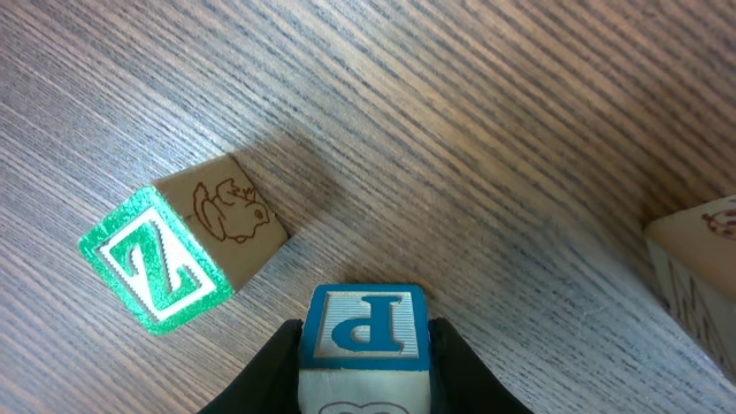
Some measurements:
**5 cm: is the green-faced cube at (185, 242) wider than that? (yes/no)**
No

**How far is the green-faced cube at (185, 242) away from the pale whitish block at (369, 378)?**
4.7 cm

**Estimate depth: the green-faced cube at (185, 242).**
7.8 cm

**From the camera, how far is the pale whitish block at (369, 378)?**
7.3 cm

